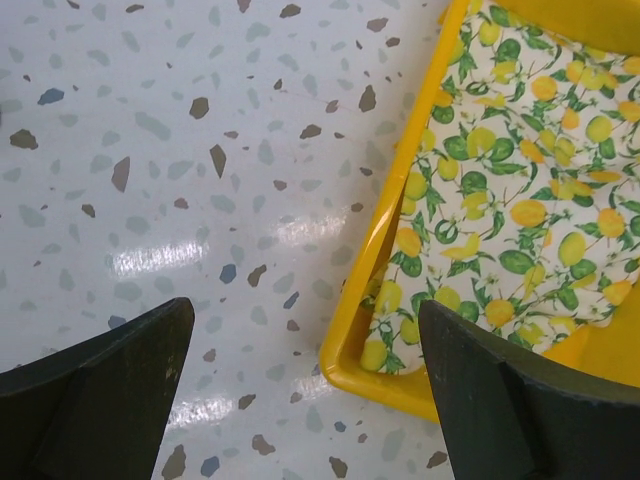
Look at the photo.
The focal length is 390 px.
Question: Quick check: fingertips to the yellow tray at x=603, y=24, along the approach axis, how far? I need it in cm. No need to be exact.
Answer: 29

Question: What direction, left or right, puts the gripper in line with the yellow tray?
Answer: right

